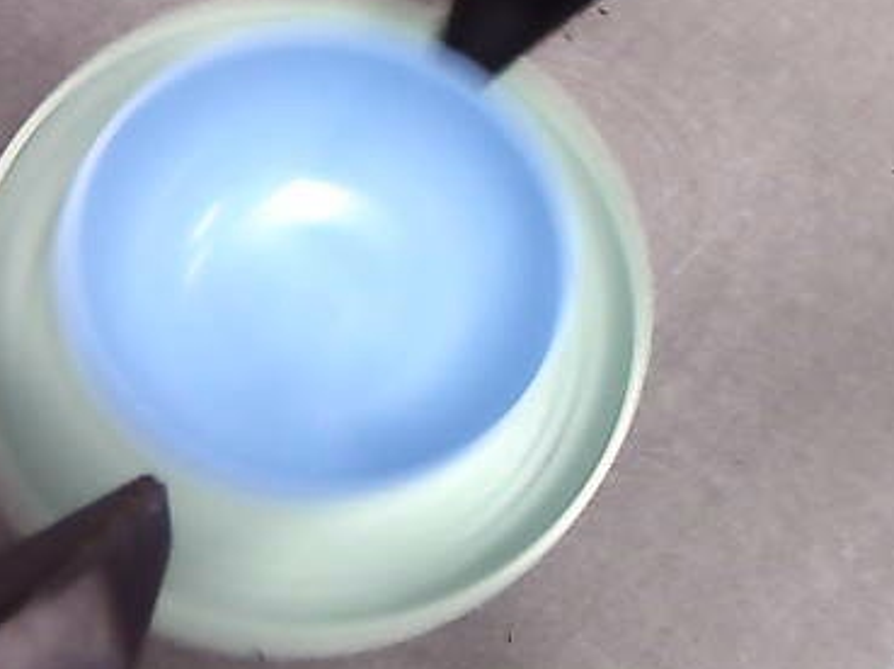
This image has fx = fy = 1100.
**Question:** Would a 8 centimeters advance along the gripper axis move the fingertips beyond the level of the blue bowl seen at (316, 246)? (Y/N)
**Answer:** N

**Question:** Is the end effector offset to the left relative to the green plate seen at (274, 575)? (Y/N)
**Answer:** N

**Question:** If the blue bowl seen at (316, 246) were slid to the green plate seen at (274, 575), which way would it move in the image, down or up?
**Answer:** down

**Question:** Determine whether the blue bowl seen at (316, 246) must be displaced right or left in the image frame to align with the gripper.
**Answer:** right

